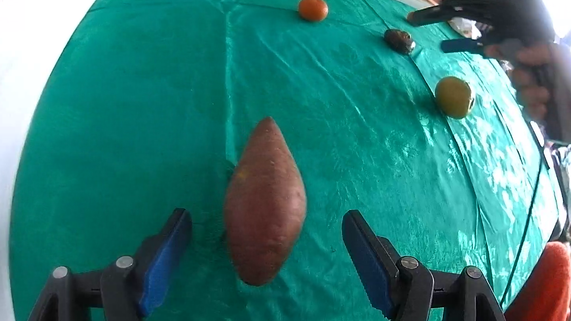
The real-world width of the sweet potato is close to 3.7 centimetres.
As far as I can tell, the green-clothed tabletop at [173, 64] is 17.9 centimetres from the camera.
